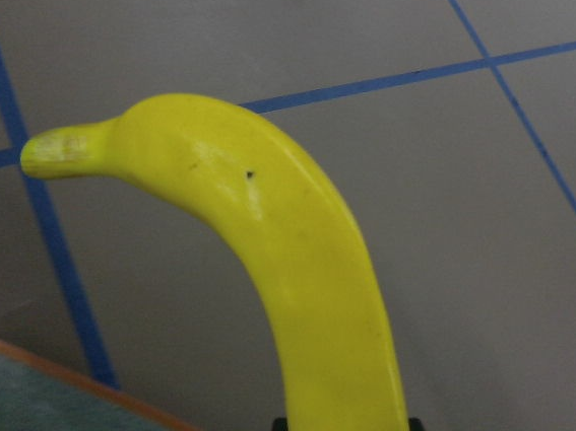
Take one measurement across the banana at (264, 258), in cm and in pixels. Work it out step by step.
Actual size ~ 12.7 cm
Opposite edges: (119, 117), (402, 391)
Size in pixels = sqrt((402 - 119)**2 + (391 - 117)**2) = 394 px
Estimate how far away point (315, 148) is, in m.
0.33
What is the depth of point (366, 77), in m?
0.36
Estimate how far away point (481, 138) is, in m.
0.37
